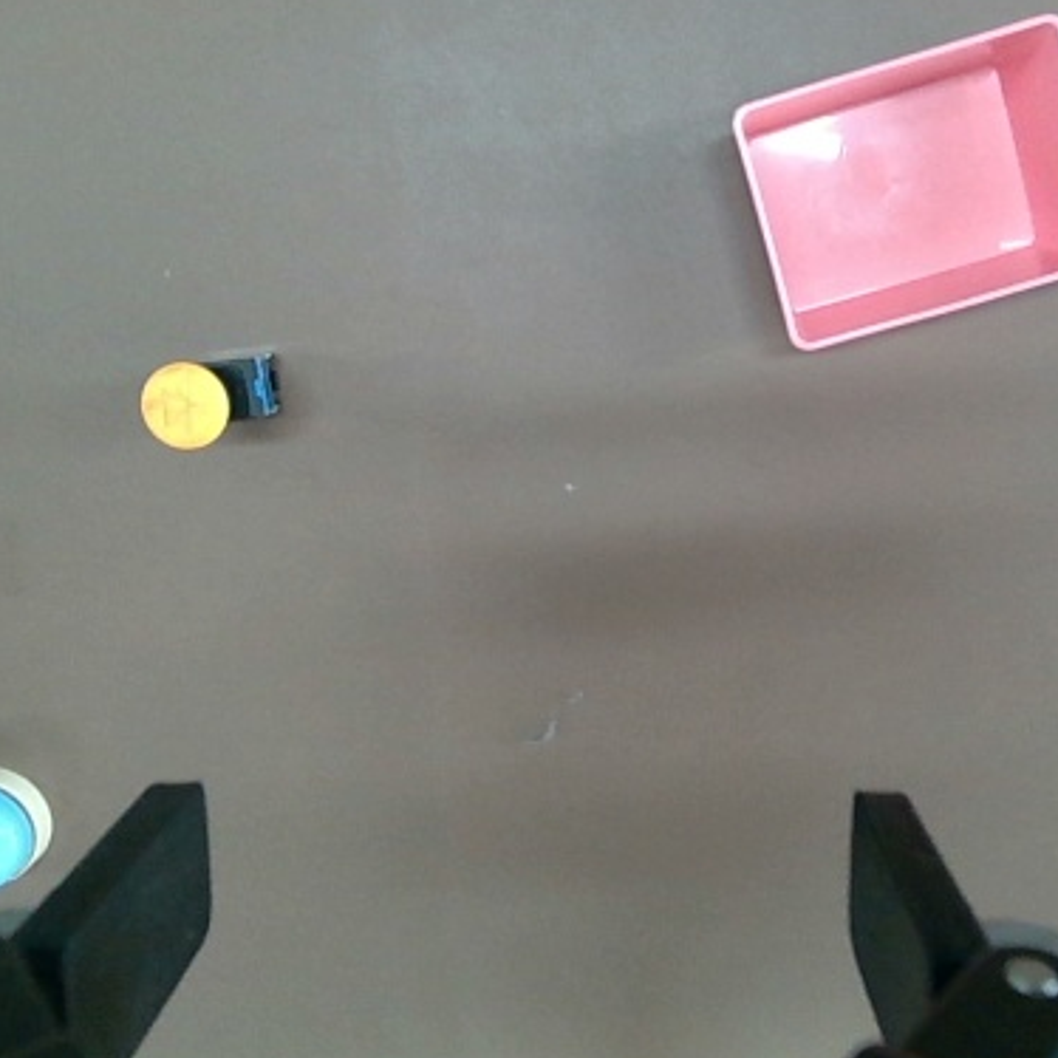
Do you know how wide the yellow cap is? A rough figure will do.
4 cm.
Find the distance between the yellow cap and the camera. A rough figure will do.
48 cm.
